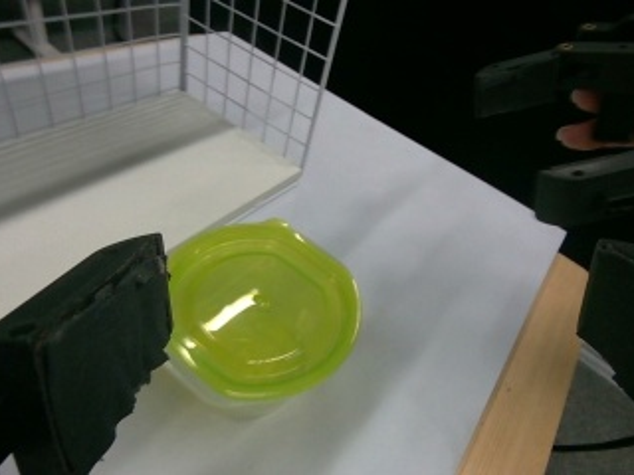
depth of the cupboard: not in frame
